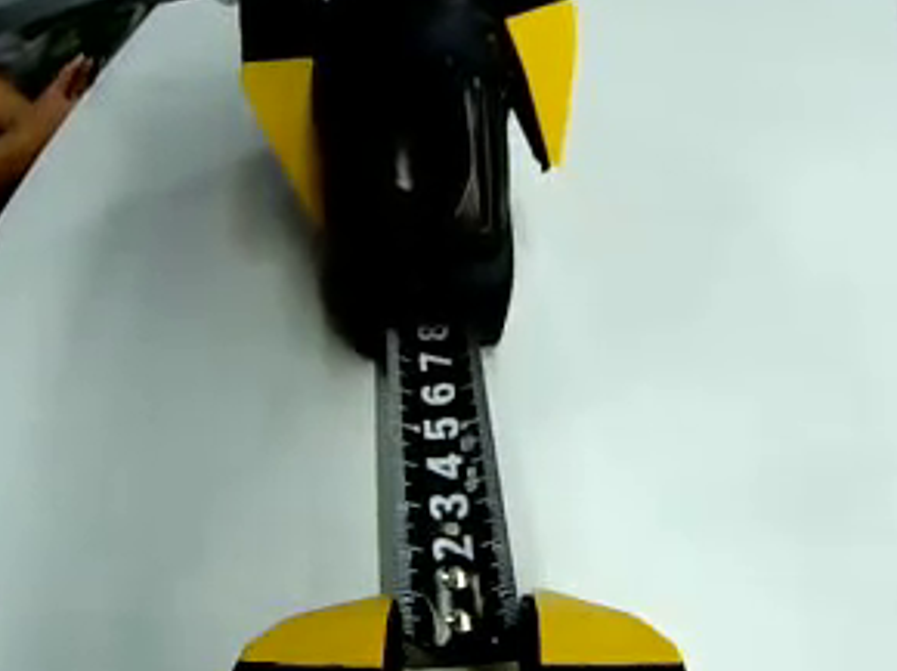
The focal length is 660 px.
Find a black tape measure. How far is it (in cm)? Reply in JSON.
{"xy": [450, 576], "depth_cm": 11.9}
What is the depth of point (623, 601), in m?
0.122
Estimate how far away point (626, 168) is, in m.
0.230
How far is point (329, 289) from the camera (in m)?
0.196
